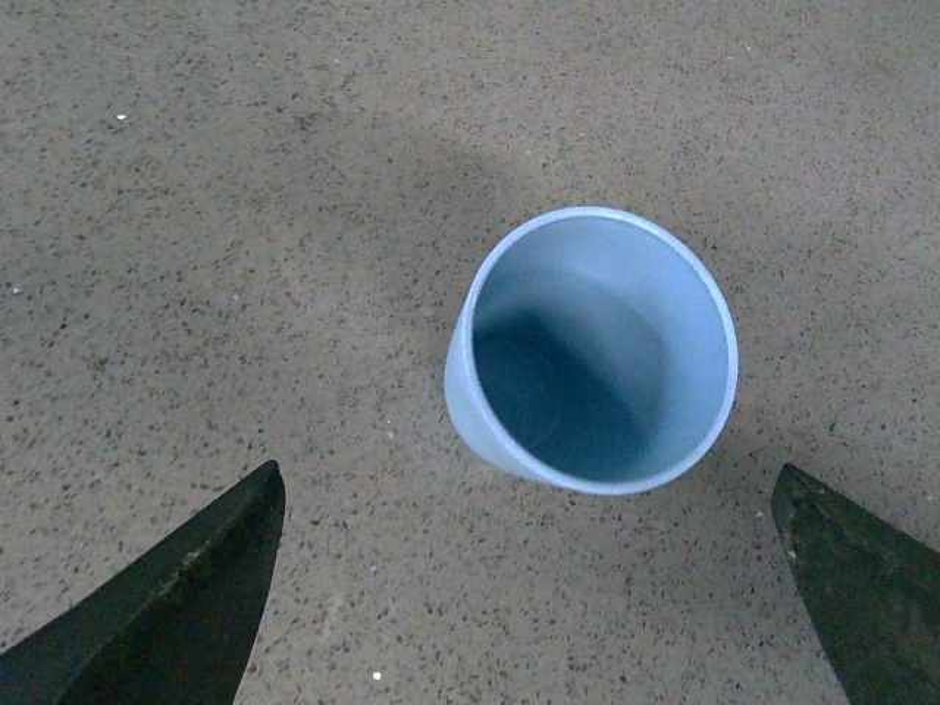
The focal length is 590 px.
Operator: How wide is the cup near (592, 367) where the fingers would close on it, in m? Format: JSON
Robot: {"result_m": 0.075}
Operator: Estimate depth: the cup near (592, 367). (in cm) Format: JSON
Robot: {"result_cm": 22.9}
